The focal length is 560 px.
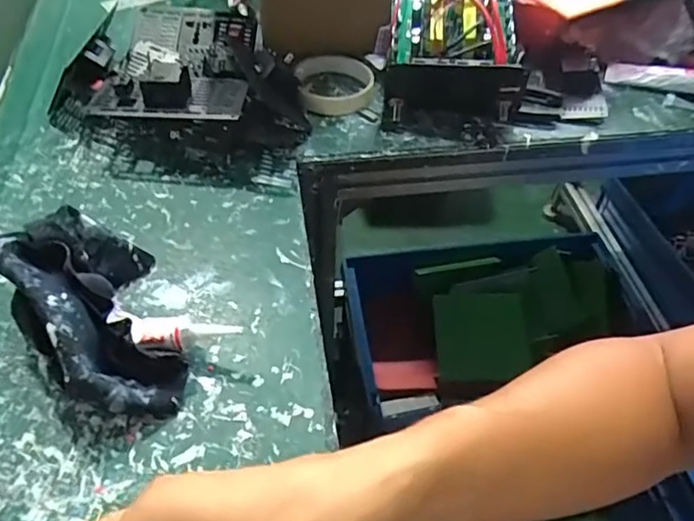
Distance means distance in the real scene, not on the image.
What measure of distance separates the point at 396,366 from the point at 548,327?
292mm

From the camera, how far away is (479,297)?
3.420 feet

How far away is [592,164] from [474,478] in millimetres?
430

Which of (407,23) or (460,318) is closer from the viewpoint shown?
(407,23)

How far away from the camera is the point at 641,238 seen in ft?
3.908

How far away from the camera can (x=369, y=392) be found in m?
0.892

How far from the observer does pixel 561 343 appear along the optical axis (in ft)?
3.432

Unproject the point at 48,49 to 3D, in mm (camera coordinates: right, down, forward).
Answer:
(-318, -225, 601)

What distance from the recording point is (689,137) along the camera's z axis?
0.579 meters

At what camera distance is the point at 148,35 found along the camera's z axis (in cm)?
61.0

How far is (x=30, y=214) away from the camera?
0.459m

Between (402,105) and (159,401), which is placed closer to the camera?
(159,401)

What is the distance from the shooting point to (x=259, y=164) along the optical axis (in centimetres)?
51.8

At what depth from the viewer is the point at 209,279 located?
427 mm

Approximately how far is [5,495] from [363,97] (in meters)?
0.455

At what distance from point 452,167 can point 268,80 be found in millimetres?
198

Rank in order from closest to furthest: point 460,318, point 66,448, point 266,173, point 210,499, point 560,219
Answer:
point 210,499
point 66,448
point 266,173
point 460,318
point 560,219

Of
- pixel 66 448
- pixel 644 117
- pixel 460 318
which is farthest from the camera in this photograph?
pixel 460 318

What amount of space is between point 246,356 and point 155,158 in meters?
0.232

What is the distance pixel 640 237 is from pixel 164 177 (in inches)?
41.09

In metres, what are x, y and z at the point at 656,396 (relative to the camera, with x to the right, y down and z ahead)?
(0.175, 0.077, 0.319)

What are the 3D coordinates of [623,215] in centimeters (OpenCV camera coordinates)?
(59.0, -9.5, 120.1)

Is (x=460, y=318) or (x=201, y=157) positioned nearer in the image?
(x=201, y=157)
